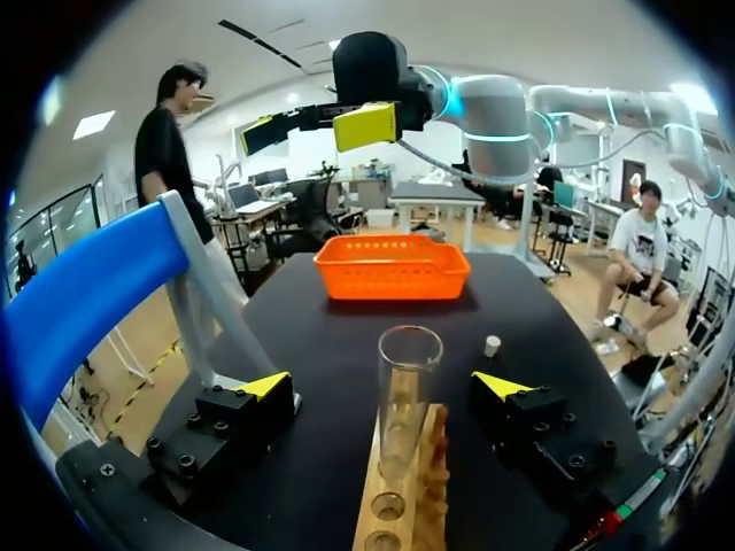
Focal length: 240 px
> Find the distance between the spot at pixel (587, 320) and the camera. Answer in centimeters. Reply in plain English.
The distance between the lens and the spot at pixel (587, 320) is 143.8 cm.
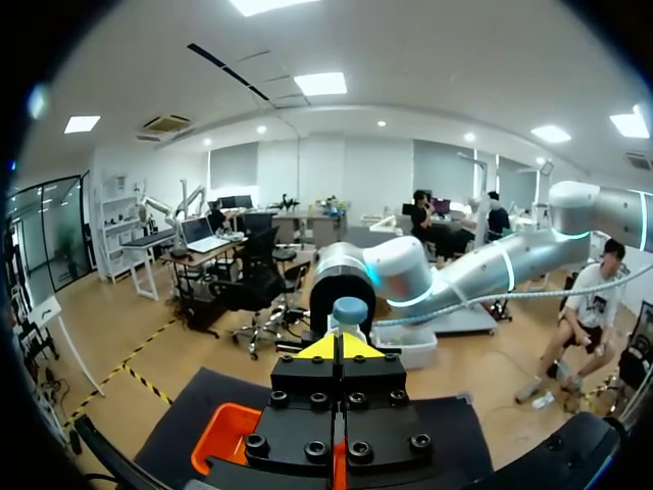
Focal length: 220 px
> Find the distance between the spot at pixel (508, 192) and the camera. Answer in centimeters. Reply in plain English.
The distance between the lens and the spot at pixel (508, 192) is 407.6 cm.
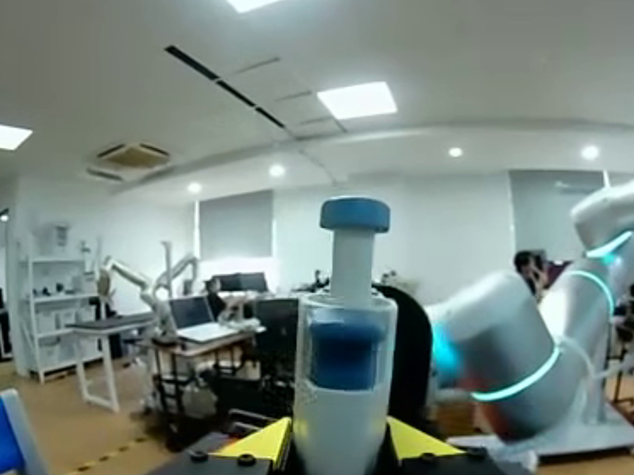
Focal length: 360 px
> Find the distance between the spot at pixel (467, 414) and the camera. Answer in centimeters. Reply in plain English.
The distance between the lens and the spot at pixel (467, 414) is 191.0 cm.
